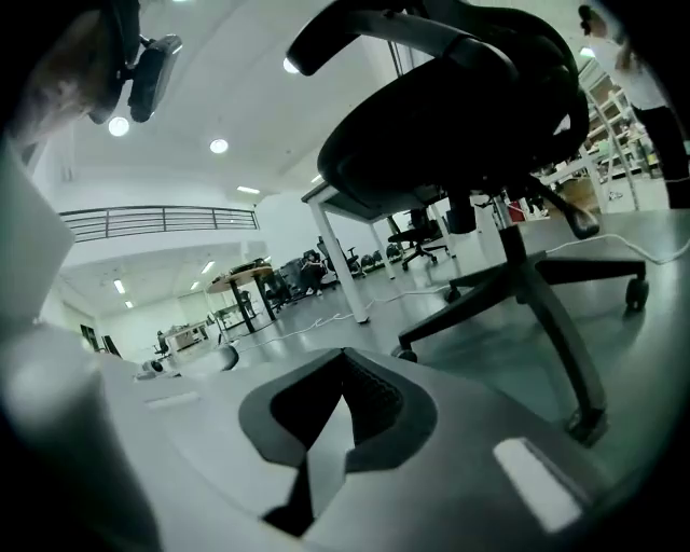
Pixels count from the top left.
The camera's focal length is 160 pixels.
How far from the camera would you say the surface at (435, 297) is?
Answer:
Its depth is about 77.3 centimeters.
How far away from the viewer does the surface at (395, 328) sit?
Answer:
Approximately 64.6 centimeters.
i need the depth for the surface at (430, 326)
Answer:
Estimated at 36.0 centimeters.
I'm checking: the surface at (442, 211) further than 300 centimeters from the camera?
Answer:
yes
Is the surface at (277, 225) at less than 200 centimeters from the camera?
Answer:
no
